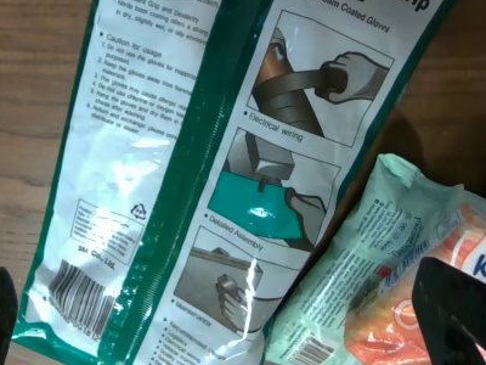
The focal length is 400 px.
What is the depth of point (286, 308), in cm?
18.7
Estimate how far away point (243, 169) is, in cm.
16.4
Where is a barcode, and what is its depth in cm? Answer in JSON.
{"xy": [82, 302], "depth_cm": 20.2}
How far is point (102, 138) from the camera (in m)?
0.18
